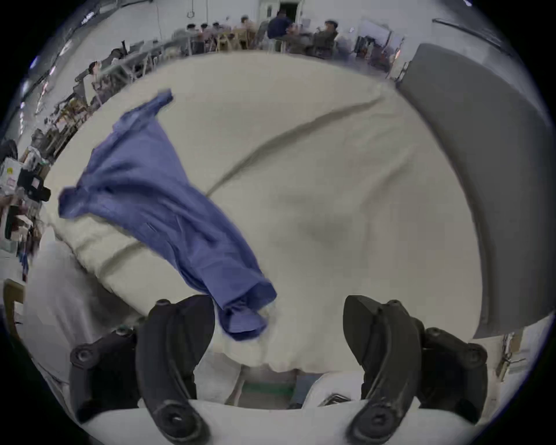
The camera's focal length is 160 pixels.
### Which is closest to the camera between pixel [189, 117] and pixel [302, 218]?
pixel [302, 218]

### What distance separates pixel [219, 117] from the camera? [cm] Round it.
32

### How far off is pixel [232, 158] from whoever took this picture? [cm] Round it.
27

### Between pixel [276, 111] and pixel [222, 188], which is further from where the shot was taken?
pixel [276, 111]

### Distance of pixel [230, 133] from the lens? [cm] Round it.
30

